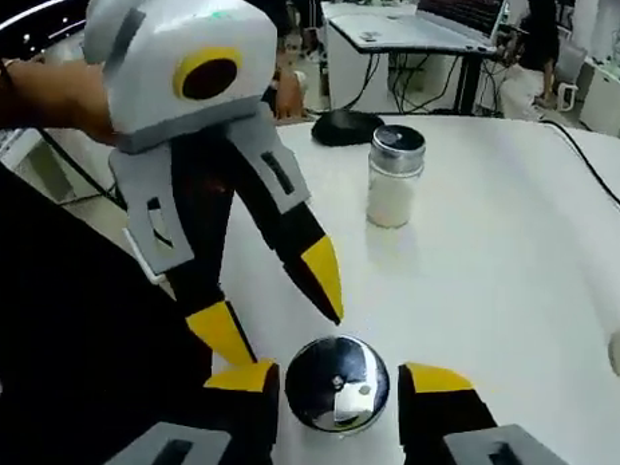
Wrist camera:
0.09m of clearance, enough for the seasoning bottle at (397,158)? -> yes
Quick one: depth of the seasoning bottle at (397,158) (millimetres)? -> 206mm.
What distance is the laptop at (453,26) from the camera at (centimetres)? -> Estimated at 43.0cm.
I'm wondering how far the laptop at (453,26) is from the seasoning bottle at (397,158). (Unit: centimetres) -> I get 48.8cm.
